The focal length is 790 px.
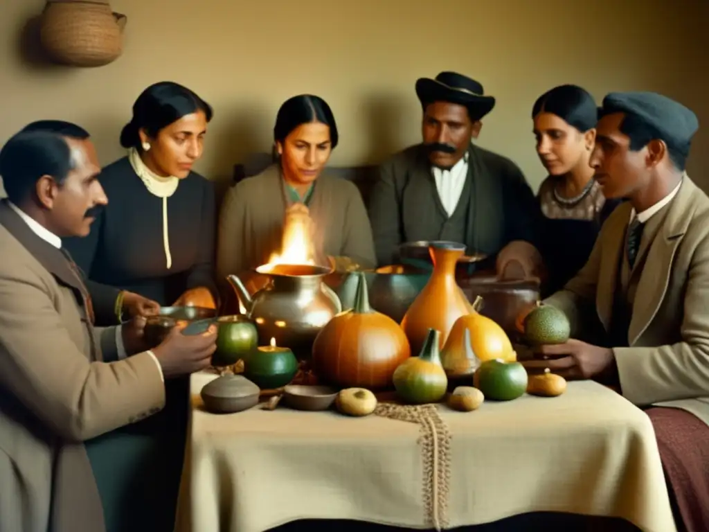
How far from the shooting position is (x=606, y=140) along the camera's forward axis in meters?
2.02

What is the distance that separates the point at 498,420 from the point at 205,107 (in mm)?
1657

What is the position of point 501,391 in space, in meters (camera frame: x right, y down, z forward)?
(0.27, 0.23, 1.47)

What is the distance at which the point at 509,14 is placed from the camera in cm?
338

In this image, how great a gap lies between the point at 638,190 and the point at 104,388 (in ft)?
4.44

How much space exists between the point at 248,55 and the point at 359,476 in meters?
2.23

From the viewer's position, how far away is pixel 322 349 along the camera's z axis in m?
1.54

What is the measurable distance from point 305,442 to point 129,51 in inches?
88.0

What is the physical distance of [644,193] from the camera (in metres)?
2.00

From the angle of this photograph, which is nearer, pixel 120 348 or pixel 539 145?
pixel 120 348

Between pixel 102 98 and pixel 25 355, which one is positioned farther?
pixel 102 98

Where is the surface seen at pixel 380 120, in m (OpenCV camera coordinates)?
(0.11, -0.62, 3.37)

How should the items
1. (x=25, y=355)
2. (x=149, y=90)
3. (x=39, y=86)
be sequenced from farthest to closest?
(x=39, y=86), (x=149, y=90), (x=25, y=355)

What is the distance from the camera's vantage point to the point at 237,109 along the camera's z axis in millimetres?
3219

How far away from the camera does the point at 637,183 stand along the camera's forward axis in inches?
78.4

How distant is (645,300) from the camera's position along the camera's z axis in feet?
6.29

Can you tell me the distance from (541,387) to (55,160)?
110cm

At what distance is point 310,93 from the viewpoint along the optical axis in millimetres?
3287

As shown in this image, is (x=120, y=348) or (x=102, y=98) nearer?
(x=120, y=348)

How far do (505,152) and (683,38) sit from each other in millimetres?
920

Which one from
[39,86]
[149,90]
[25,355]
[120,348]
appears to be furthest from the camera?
[39,86]

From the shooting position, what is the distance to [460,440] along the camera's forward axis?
137cm

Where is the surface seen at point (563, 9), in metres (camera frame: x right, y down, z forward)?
(0.90, -1.10, 3.41)
